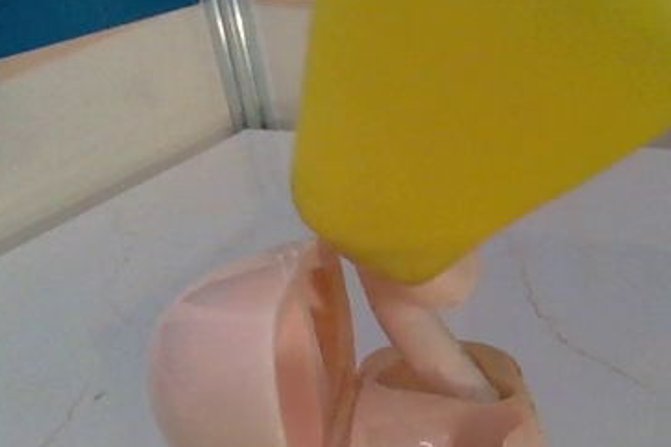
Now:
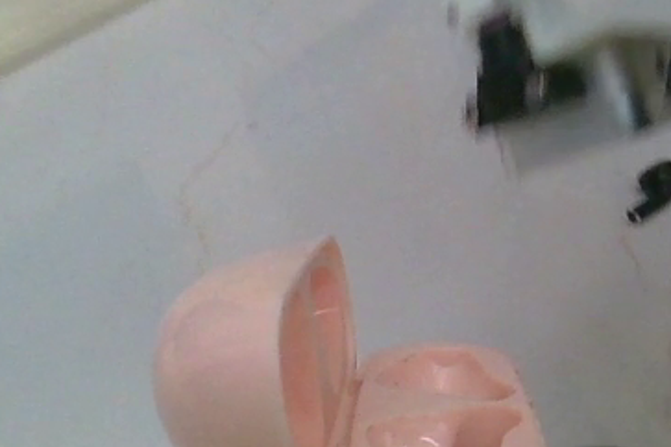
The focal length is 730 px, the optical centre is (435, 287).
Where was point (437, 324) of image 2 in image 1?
out of view
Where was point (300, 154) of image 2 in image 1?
[148, 424]
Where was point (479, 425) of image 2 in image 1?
moved
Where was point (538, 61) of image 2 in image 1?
hidden
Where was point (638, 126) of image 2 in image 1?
out of view
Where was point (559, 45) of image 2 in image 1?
hidden
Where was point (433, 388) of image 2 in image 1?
moved
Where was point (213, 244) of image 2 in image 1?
out of view
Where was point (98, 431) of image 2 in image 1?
out of view
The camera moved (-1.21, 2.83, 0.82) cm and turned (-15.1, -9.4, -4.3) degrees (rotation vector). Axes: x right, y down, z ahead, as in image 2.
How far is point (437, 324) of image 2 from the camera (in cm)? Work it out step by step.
Same point in image 1: out of view, so can't triangulate
Depth: about 25.9 cm
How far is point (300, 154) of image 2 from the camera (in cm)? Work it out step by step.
Same point in image 1: (148, 424)
Lens distortion: small
With the camera's turn undone = (148, 424) rotated by (15.1, 9.4, 4.3) degrees = (280, 212)
Disparity in y = 212 - 154 = 58 px
Pixels from centre = 212 - 287 = -75 px
Depth = (focal length * move down - pixels from centre * move ahead) / disparity = (730 * 2.83 - (-75) * 0.82) / 58 = (2065.9 - (-61.5)) / 58 = 2127.4 / 58 = 36.7 cm
